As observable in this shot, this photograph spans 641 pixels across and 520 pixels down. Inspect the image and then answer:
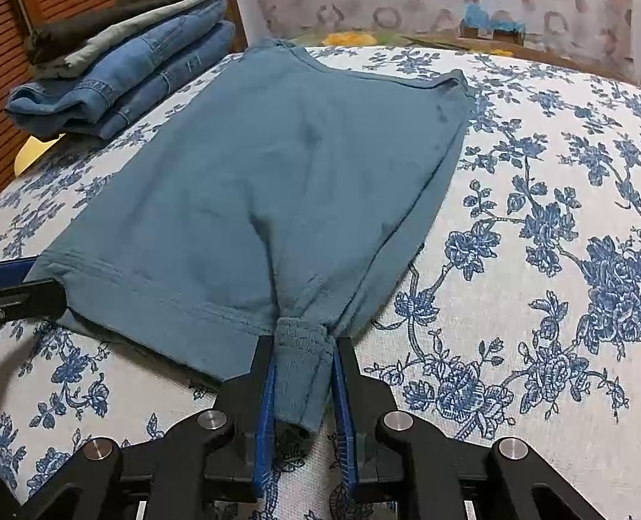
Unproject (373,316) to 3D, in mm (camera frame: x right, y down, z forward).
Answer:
(21, 23, 152)

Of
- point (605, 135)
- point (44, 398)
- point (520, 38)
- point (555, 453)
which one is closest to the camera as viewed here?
point (555, 453)

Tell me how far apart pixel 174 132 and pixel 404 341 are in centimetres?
22.0

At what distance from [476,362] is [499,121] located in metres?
0.19

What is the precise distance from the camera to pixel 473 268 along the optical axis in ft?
0.53

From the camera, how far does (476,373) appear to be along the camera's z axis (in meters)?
0.13

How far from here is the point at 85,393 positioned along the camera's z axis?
0.14m

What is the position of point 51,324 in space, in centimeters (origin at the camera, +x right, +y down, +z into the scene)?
(-14.8, 3.6, 16.9)

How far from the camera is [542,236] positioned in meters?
0.17

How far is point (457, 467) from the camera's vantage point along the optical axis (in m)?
0.07

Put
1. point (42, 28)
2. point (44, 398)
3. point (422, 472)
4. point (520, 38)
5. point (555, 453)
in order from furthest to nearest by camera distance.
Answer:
point (520, 38)
point (42, 28)
point (44, 398)
point (555, 453)
point (422, 472)

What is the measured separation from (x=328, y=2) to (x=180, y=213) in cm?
204.8

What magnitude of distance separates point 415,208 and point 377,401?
0.12m

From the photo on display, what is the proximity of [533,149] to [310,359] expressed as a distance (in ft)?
0.67

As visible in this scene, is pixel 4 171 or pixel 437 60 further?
pixel 4 171

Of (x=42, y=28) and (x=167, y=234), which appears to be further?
(x=42, y=28)

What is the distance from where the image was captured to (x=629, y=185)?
18.4 centimetres

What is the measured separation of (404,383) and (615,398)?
0.294ft

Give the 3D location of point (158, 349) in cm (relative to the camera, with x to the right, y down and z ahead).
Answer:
(-6.6, 3.7, 14.3)

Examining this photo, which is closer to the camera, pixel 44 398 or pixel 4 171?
pixel 44 398

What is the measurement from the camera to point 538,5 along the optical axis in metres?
1.31

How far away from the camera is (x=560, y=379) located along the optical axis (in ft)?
0.39

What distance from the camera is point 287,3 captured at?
5.861 ft
